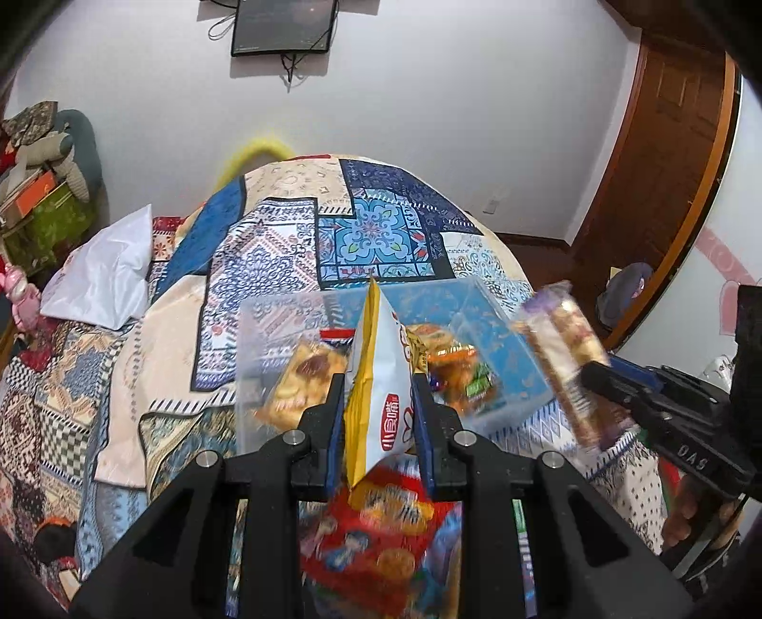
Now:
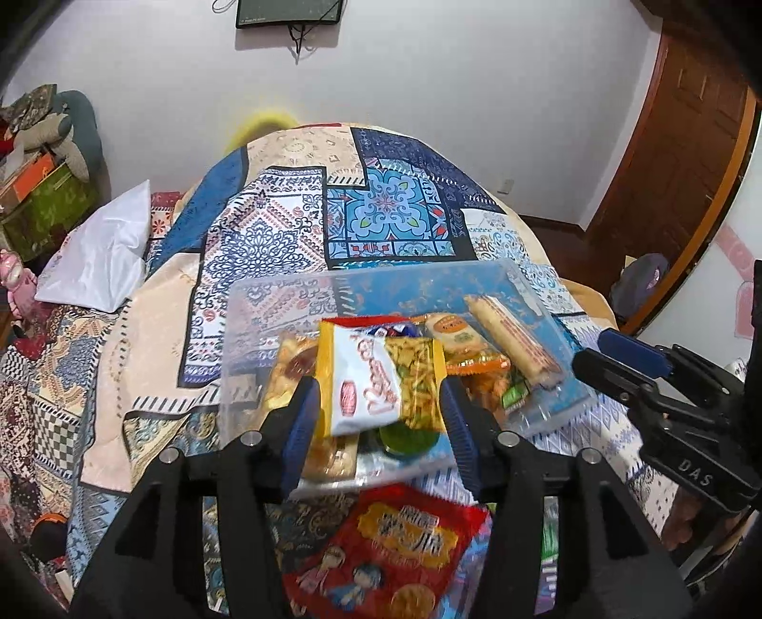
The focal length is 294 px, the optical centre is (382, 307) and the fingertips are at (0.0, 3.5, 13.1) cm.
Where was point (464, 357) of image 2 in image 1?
[437, 349]
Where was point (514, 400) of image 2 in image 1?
[477, 391]
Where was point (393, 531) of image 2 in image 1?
[377, 505]
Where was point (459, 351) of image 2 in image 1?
[432, 345]
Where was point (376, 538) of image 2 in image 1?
[363, 510]
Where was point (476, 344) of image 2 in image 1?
[447, 340]
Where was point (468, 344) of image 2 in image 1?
[440, 340]
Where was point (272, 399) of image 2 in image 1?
[281, 399]
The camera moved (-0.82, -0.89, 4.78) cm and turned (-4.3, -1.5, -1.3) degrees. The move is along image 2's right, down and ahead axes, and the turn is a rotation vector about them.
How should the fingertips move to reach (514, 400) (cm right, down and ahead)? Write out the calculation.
In image 1: (477, 391)
Lens distortion: too large to triangulate
Depth by eye ~ 20.2 cm
Right of the camera ~ 10.2 cm
Down from the camera ~ 7.2 cm
Offset = (right, down, depth) - fingertips = (10.2, 7.2, 20.2) - (0.0, 3.5, 13.1) = (10.2, 3.7, 7.1) cm
Is that point where the fingertips would close? no
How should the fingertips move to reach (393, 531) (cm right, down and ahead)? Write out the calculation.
In image 1: (377, 505)
Lens distortion: too large to triangulate
Depth by eye ~ 14.4 cm
Right of the camera ~ 0.7 cm
Down from the camera ~ 14.0 cm
Offset = (right, down, depth) - fingertips = (0.7, 14.0, 14.4) - (0.0, 3.5, 13.1) = (0.7, 10.5, 1.3) cm
Is that point where the fingertips would close? no
